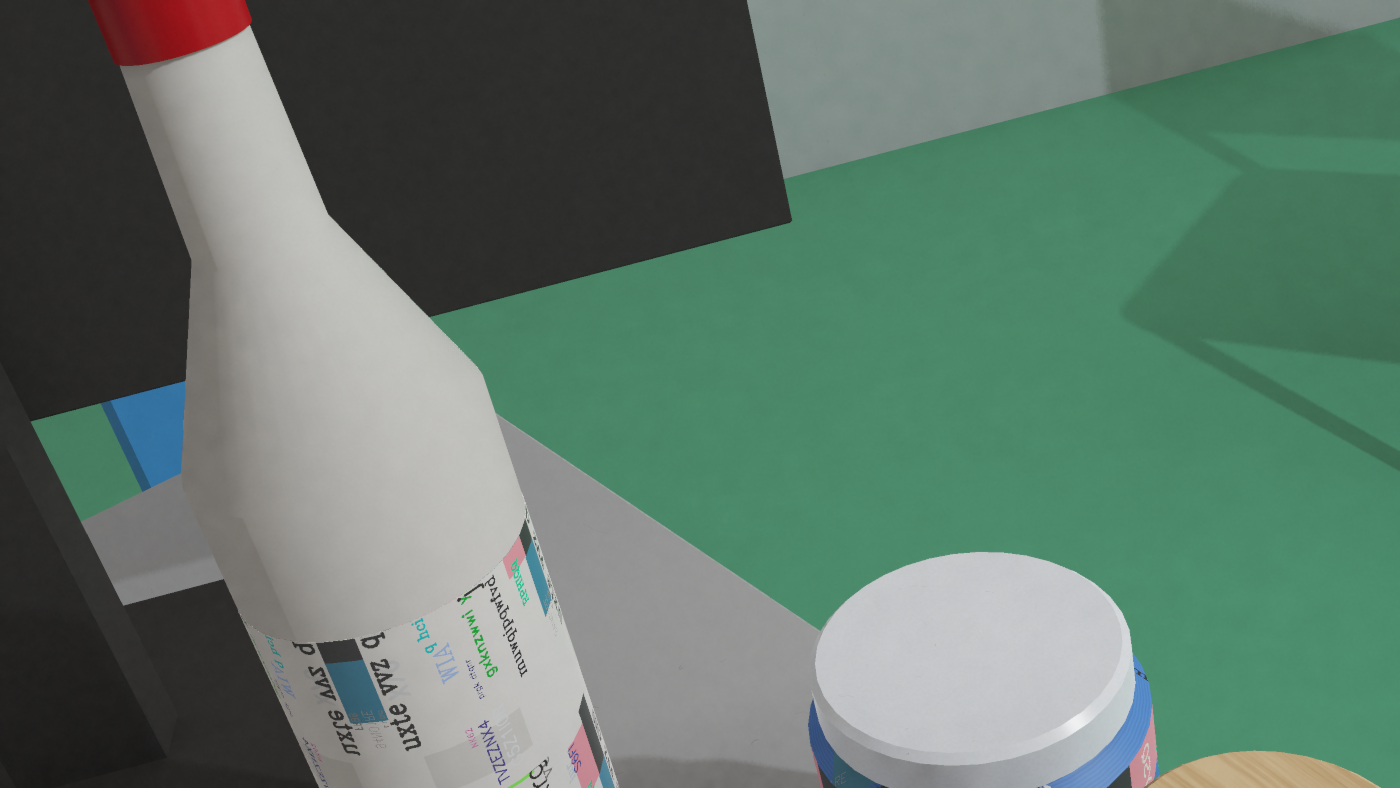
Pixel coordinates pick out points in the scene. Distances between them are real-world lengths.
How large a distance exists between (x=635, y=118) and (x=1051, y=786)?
25.6 cm

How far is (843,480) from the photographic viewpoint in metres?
2.03

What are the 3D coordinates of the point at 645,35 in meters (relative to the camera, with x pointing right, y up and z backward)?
(-0.017, 0.115, -0.494)

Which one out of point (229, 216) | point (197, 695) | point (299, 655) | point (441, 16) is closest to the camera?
point (229, 216)

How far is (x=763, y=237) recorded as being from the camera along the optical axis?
108.69 inches

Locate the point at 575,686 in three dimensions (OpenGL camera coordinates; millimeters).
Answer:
(-33, -78, -411)

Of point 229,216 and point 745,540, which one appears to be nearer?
point 229,216

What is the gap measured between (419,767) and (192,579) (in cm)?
35.0

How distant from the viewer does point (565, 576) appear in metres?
0.63

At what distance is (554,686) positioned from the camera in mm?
397

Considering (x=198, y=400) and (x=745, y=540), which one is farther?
(x=745, y=540)

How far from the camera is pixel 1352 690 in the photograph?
1.51 metres

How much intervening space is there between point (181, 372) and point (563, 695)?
0.678ft

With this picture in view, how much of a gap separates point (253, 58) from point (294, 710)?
16.0cm

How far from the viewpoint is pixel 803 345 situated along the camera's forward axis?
2.38 m

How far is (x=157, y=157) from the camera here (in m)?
0.33

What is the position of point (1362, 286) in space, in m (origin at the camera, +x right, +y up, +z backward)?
(0.931, 0.151, -2.166)

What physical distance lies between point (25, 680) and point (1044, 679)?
14.43 inches

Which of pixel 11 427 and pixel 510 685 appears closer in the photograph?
pixel 510 685

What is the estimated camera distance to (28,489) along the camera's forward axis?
1.671 feet

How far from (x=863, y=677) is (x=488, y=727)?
0.09 meters

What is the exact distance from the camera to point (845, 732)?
14.53 inches

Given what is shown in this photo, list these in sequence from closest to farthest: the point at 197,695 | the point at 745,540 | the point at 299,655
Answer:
1. the point at 299,655
2. the point at 197,695
3. the point at 745,540
